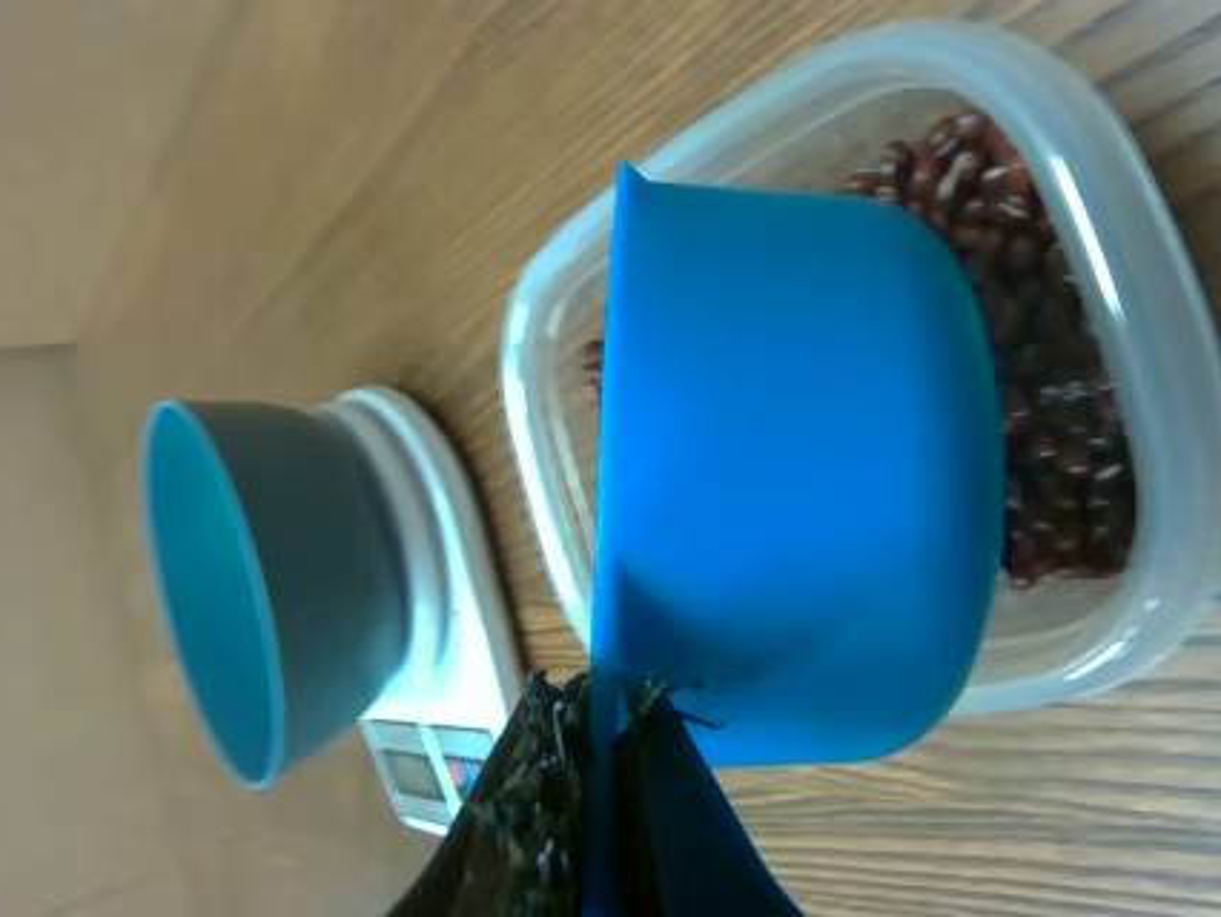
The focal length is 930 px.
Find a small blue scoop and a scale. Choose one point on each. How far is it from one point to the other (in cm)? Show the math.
Small blue scoop: at (803, 416), depth ≈ 10.8 cm
Scale: at (434, 720), depth ≈ 43.1 cm
Offset in the image plane ≈ 18.3 cm
Depth offset = 43.1 - 10.8 = 32.3 cm
Distance = sqrt(offset in the image plane^2 + depth offset^2) = sqrt(18.3^2 + 32.3^2) = 37.1 cm
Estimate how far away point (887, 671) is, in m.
0.108
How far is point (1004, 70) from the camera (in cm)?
13.6
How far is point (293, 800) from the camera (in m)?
0.682
